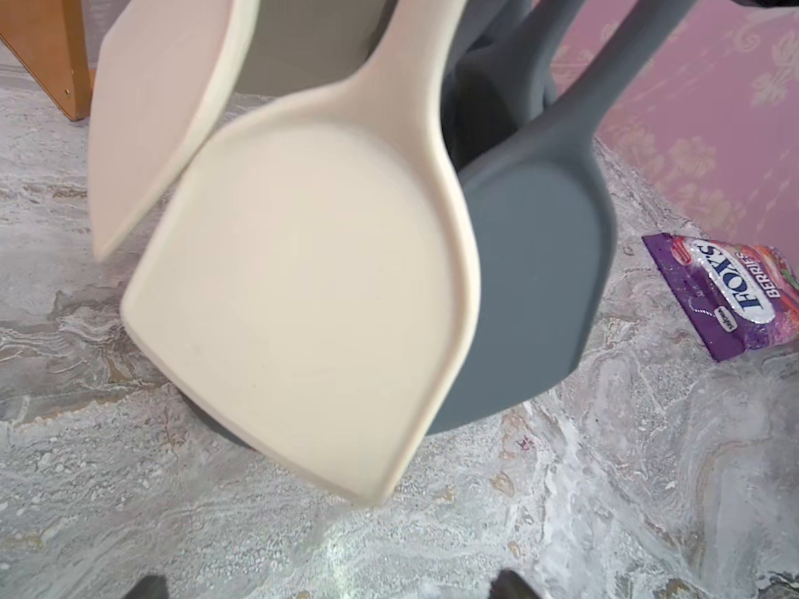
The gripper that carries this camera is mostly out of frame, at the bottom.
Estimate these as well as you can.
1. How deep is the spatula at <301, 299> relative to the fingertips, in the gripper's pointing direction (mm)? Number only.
52
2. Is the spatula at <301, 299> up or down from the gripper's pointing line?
up
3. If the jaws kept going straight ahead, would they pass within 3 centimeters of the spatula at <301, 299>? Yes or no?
no
